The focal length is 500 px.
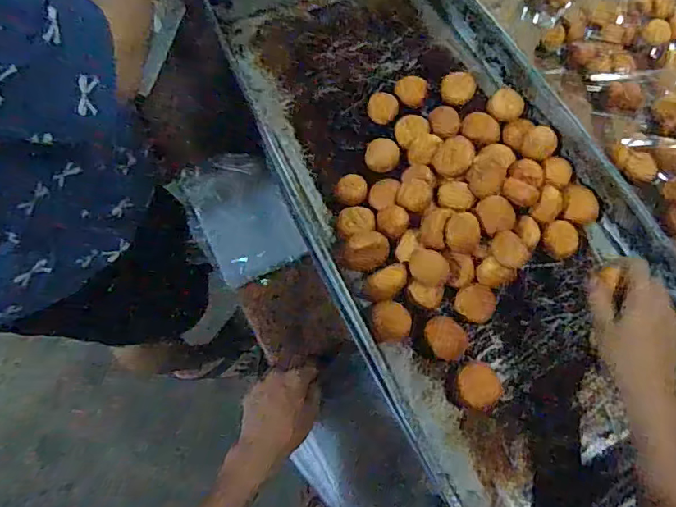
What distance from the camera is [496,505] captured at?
1.737 feet

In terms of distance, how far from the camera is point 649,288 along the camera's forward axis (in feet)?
1.539

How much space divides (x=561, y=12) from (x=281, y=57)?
1.854 feet

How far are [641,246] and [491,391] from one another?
0.873 ft

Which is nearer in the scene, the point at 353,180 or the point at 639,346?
the point at 639,346

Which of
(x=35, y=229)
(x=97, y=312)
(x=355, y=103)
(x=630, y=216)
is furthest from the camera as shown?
(x=97, y=312)

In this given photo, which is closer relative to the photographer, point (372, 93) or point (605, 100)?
point (372, 93)

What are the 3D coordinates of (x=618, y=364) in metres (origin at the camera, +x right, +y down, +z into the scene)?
(0.270, 0.107, 0.453)

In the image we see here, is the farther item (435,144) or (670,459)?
(435,144)

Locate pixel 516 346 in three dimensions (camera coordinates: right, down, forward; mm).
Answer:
(221, 114, 597)

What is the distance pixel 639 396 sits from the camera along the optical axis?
1.433 ft

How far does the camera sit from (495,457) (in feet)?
1.804

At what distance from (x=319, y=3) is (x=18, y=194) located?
1.655 ft

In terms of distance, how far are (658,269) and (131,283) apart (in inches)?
30.32

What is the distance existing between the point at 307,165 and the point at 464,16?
13.67 inches

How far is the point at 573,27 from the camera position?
2.897 feet

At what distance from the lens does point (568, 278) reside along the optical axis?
61.4 cm

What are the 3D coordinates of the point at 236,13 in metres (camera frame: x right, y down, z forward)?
(-0.153, -0.375, 0.789)

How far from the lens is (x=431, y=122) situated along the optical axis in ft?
2.284

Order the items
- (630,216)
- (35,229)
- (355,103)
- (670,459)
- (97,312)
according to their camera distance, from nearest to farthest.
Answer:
(670,459) < (630,216) < (35,229) < (355,103) < (97,312)

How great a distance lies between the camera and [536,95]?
0.652m

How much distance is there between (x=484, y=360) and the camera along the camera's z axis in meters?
0.592

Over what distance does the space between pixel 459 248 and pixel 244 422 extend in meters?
0.323
